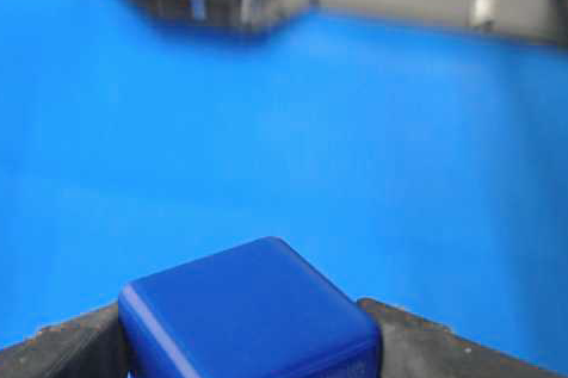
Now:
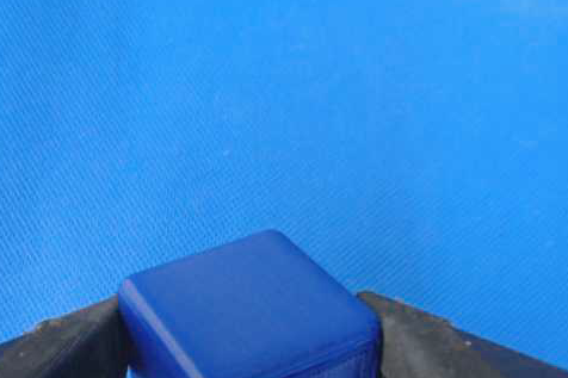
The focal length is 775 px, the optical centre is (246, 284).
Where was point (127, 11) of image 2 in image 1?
[6, 278]
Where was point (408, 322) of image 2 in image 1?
on the gripper
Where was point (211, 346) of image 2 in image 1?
moved
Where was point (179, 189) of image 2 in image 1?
hidden
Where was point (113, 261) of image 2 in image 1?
out of view
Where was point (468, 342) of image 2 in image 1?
on the gripper
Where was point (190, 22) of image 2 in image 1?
[37, 282]
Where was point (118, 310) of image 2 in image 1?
on the gripper
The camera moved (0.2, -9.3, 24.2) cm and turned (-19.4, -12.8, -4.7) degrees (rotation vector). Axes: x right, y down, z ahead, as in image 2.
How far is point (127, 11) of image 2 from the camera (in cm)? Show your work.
Match in image 1: (6, 278)
Lens distortion: small
Without the rotation = (6, 278) rotated by (19.4, 12.8, 4.7) degrees = (191, -4)
Parallax in x = 191 − 127 = 64 px
Pixels from centre = 191 − 246 = -55 px
Depth = (focal length × move right − pixels from centre × move ahead) ÷ parallax = (775 × 0.2 − (-55) × 24.2) ÷ 64 = (155 − (-1331)) ÷ 64 = 1486 ÷ 64 = 23.2 cm
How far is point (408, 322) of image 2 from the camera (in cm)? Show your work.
Match in image 1: it moves with the camera, so can't triangulate
Depth by eye ≈ 13.0 cm
